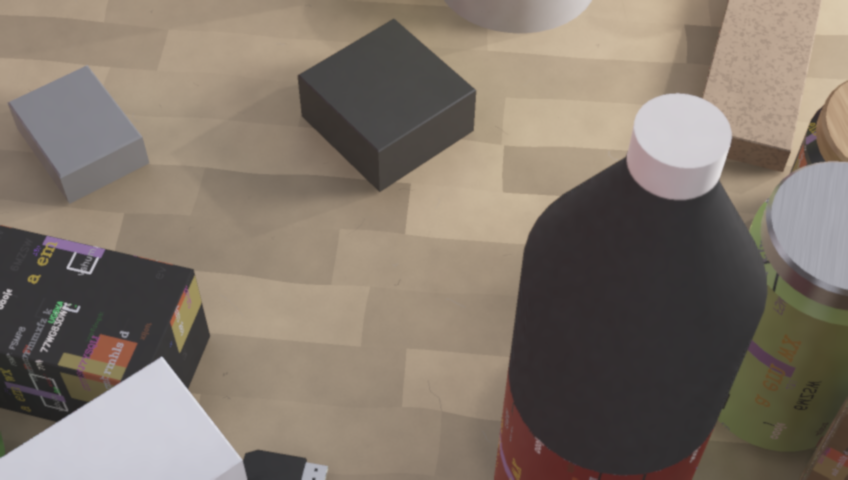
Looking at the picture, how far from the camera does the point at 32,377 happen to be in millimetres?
637

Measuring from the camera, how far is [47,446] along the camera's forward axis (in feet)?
1.864

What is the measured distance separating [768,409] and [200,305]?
0.981ft

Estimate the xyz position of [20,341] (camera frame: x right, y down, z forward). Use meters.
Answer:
(-0.199, 0.050, 0.627)

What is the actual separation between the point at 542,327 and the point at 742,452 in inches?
10.68

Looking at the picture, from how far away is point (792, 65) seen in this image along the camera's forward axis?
0.803 meters

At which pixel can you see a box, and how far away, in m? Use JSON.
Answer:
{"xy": [387, 103], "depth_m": 0.757}

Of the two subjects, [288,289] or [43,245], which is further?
[288,289]

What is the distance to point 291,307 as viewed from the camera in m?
0.721

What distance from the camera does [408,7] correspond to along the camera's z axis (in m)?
0.859

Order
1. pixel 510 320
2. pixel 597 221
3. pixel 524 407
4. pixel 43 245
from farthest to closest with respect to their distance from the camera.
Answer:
pixel 510 320 > pixel 43 245 > pixel 524 407 > pixel 597 221

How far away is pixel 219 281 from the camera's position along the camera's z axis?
0.730 m

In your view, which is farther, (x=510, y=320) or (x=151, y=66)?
(x=151, y=66)

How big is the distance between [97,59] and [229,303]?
0.702ft

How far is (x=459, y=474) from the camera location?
2.173ft

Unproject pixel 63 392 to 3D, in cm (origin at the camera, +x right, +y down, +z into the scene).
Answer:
(-18.2, 7.7, 64.2)

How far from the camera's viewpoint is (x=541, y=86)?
819 mm

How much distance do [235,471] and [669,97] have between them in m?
0.277
